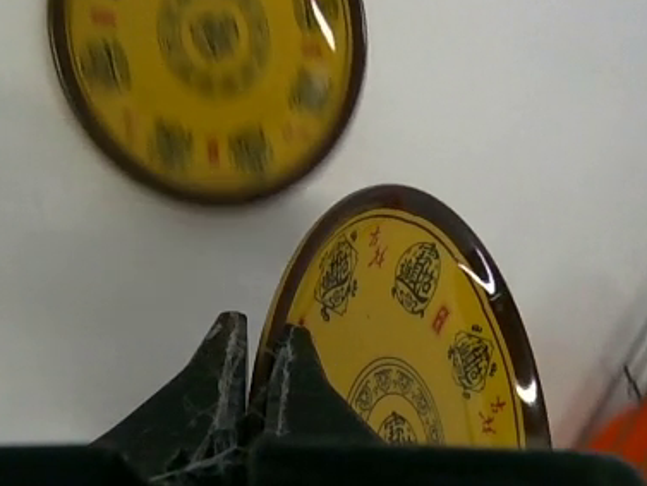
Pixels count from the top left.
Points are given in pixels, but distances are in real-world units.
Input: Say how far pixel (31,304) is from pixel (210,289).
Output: 3.2 inches
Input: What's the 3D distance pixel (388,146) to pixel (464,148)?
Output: 2.3 inches
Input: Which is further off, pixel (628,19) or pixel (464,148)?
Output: pixel (628,19)
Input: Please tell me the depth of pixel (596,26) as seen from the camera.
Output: 18.2 inches
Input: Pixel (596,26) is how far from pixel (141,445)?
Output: 18.4 inches
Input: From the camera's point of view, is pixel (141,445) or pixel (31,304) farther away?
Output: pixel (31,304)
